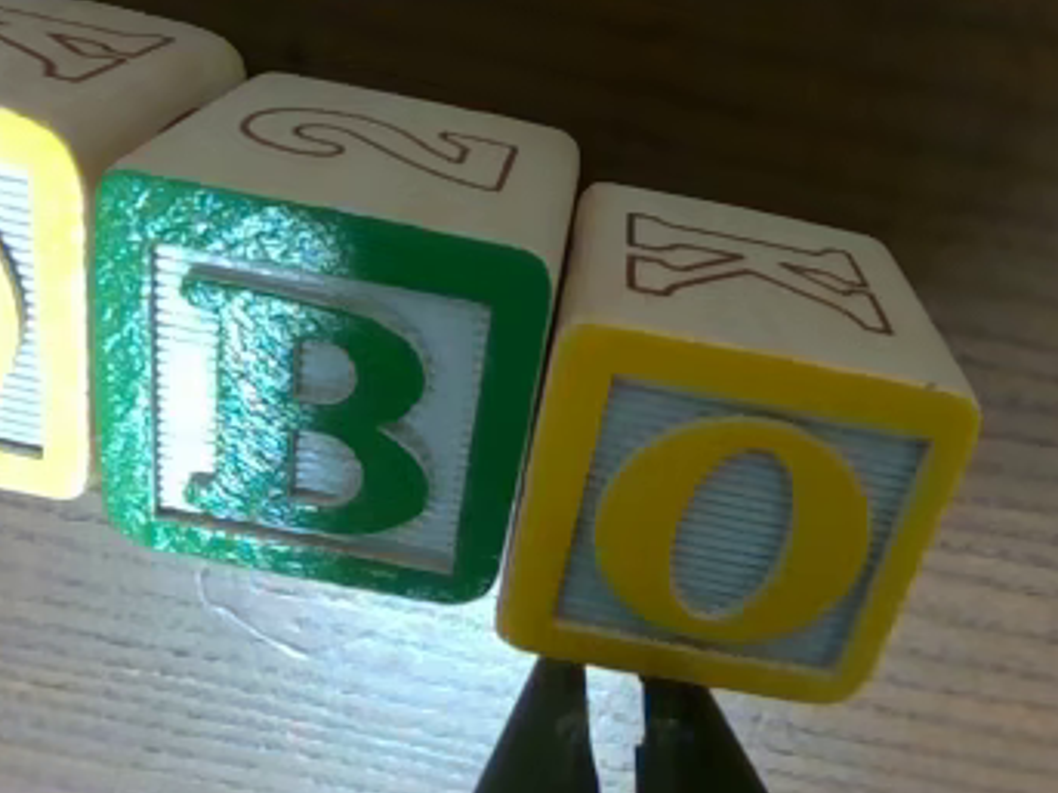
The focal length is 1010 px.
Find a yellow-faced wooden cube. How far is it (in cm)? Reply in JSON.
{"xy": [757, 433], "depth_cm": 6.7}
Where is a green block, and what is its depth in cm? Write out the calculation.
Pixel: (319, 334)
Edges: (93, 349), (529, 432)
Apparent size = sqrt((529 - 93)^2 + (432 - 349)^2) = 444 px
Physical size ≈ 3.0 cm
Distance = focal length * physical size / apparent size = 1010 * 3.0 / 444 = 6.8 cm
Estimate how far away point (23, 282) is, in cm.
6.7
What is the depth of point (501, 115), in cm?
9.0
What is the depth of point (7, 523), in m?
0.114
